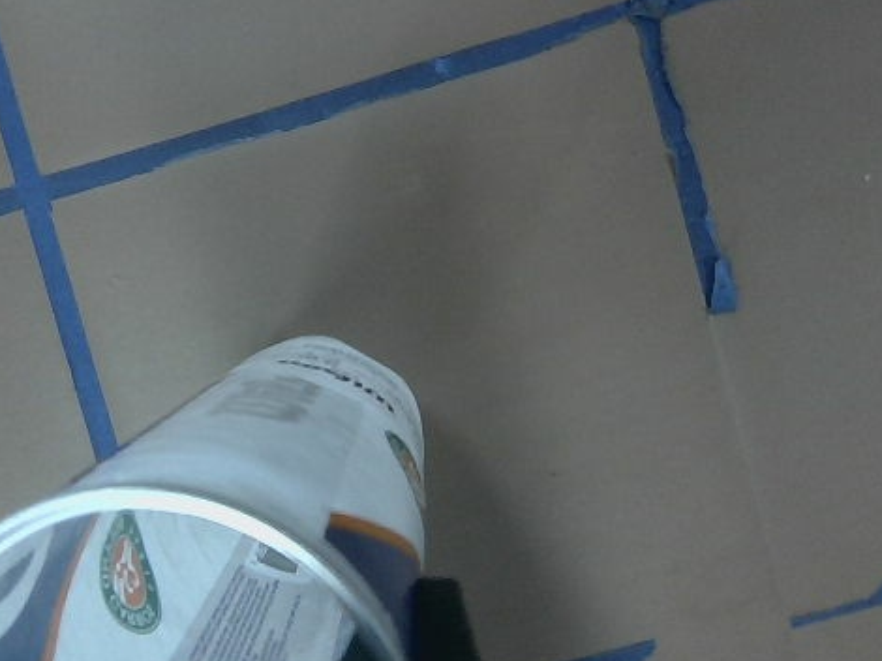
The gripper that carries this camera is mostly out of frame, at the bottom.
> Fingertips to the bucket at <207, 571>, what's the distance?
It's 7.4cm.
